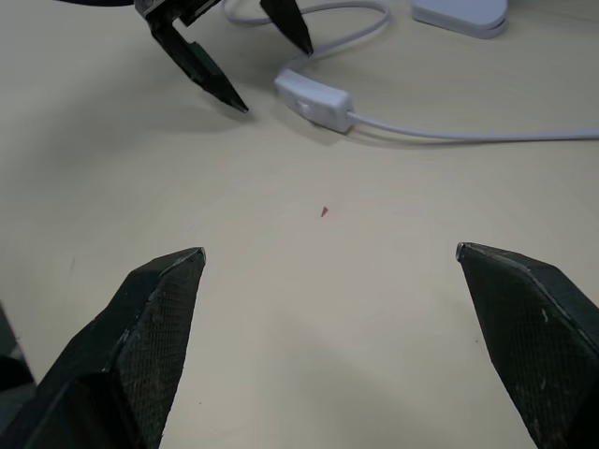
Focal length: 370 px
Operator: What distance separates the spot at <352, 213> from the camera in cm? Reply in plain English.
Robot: Roughly 22.2 centimetres.
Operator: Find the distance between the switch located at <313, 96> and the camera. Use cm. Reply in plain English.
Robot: It's 25.0 centimetres away.
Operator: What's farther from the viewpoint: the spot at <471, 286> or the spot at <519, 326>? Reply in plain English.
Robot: The spot at <471, 286>, by depth.
